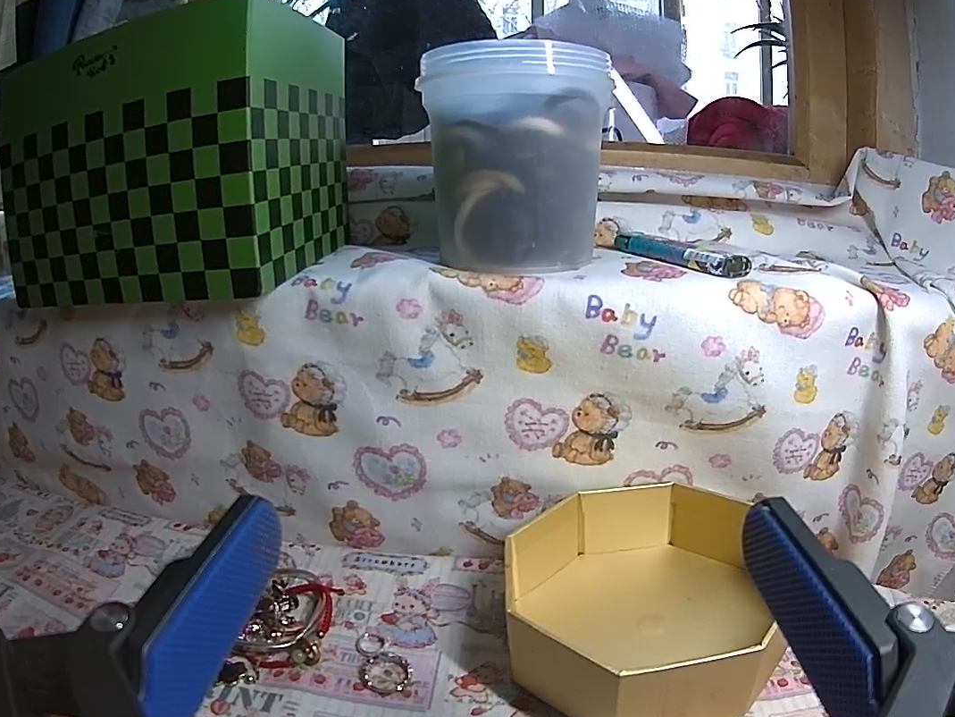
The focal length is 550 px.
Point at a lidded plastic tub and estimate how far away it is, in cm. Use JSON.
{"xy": [515, 155], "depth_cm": 22.9}
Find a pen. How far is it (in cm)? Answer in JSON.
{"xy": [683, 255], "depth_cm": 25.7}
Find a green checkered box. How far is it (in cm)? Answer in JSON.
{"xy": [174, 186], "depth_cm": 19.4}
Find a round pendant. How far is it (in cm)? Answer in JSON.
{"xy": [381, 673], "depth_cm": 18.9}
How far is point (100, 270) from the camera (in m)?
0.21
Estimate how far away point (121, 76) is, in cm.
17.5
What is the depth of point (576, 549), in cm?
26.2
